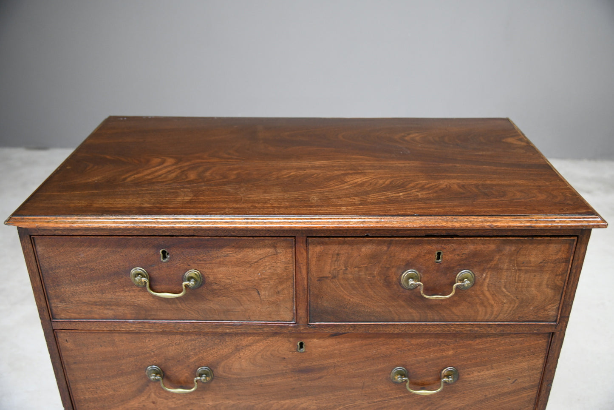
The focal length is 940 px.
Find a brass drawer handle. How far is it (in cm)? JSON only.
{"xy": [415, 282], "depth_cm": 161.7}
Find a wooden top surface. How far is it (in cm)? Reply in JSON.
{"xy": [303, 177], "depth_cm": 170.9}
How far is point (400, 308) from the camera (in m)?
1.657
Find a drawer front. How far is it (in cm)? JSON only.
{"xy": [437, 266], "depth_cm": 161.0}
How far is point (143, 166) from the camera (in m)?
1.759
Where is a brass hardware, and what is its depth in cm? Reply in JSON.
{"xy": [187, 283], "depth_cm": 162.0}
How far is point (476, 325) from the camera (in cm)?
166.9
